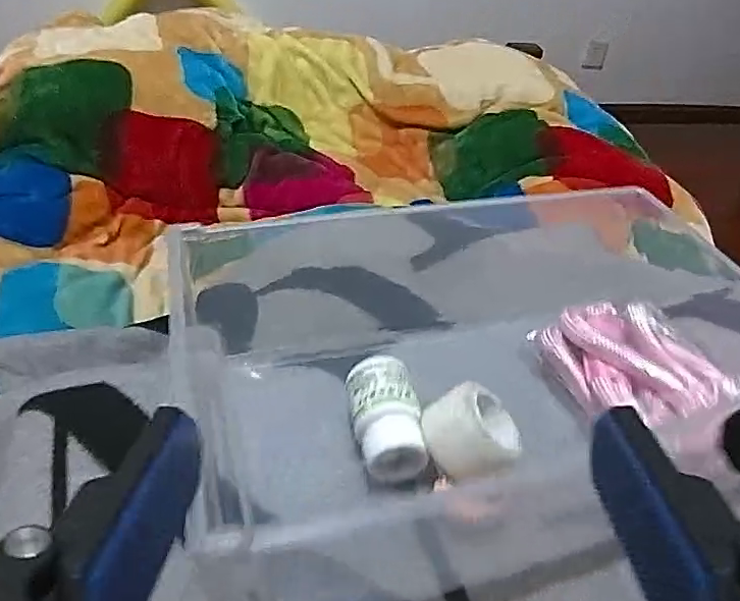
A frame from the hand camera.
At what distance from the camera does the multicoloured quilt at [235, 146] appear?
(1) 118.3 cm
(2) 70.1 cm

2

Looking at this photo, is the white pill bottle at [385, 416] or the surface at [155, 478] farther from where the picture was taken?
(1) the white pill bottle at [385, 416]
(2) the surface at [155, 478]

1

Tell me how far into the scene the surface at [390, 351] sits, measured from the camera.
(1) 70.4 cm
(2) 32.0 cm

2

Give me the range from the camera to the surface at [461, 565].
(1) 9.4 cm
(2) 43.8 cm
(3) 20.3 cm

3

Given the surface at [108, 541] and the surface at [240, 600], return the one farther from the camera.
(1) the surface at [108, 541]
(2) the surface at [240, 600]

2

